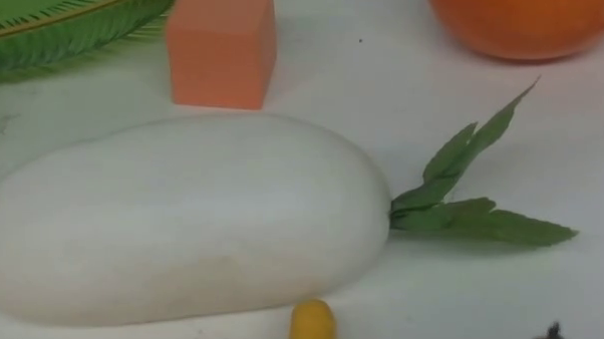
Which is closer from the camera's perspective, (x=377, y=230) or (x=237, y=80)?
(x=377, y=230)

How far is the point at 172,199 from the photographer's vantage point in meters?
0.260

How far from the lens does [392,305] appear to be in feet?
0.928

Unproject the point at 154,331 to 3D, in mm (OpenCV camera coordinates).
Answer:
(-45, 50, 278)

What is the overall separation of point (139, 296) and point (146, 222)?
2.3 cm

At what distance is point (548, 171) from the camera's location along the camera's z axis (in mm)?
325

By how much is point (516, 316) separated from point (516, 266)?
0.020 m

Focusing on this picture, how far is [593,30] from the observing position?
0.346 meters

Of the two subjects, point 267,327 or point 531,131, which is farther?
point 531,131

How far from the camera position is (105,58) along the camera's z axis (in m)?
0.381

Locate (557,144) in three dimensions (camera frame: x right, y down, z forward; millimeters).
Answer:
(94, -9, 336)

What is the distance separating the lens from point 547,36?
0.344 m

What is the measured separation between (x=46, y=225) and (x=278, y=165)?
69 mm

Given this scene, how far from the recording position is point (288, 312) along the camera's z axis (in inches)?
11.09

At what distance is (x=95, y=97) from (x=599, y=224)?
197 millimetres

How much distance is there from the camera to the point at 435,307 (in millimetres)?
282

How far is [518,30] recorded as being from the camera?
343mm

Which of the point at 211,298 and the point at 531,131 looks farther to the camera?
the point at 531,131

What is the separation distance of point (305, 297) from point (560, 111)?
13.5 cm

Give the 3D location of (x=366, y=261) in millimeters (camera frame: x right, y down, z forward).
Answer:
(20, 29, 282)

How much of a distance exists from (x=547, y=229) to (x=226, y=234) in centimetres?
10.5
